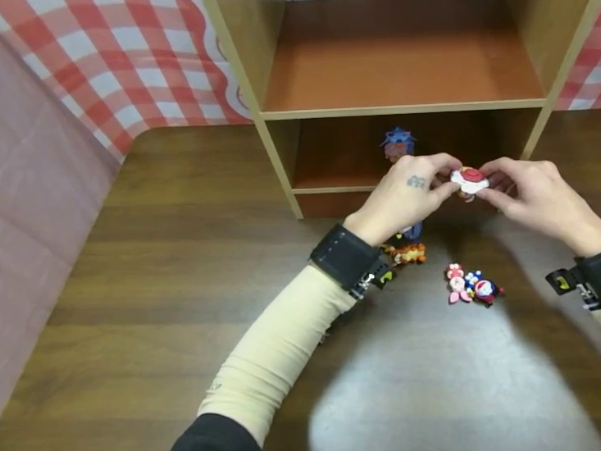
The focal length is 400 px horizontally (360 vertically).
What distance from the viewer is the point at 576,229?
14.27 inches

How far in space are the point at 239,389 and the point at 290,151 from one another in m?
0.364

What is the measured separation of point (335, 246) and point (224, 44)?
0.754 feet

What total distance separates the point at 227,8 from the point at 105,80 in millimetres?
429

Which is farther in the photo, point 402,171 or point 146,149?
point 146,149

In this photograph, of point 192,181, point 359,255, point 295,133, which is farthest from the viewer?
point 192,181

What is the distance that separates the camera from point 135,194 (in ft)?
2.392

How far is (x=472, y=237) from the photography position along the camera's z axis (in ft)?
1.844

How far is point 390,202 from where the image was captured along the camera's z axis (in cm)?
41.4

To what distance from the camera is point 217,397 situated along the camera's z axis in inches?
14.81

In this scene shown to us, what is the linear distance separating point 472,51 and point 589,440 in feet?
1.660

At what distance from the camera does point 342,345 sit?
51.0cm

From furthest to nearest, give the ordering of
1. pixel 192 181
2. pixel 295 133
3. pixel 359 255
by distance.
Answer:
pixel 192 181
pixel 295 133
pixel 359 255

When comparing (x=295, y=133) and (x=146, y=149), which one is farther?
(x=146, y=149)

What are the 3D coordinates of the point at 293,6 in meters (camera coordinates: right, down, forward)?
(-0.010, -0.352, 0.574)

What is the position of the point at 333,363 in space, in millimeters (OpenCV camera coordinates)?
(42, 189, 499)

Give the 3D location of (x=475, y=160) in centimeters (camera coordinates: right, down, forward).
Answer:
(23.8, -9.9, 51.2)

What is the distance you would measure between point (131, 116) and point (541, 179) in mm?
702

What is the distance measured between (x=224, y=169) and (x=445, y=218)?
40.5cm

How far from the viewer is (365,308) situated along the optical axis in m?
0.530

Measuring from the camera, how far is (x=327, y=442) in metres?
0.458

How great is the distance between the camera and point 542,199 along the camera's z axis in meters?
0.384
